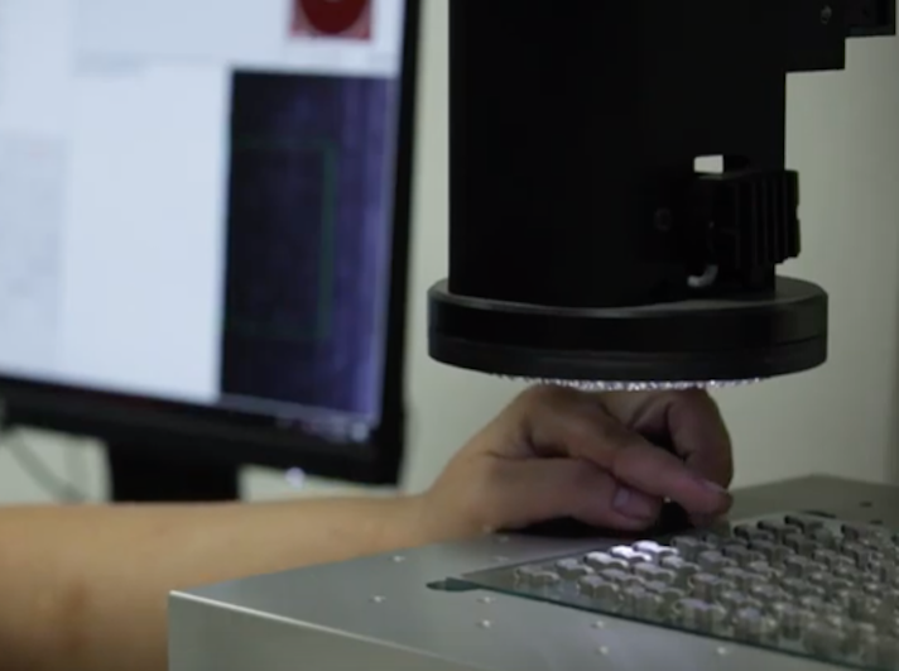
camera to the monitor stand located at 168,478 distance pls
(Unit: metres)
1.65
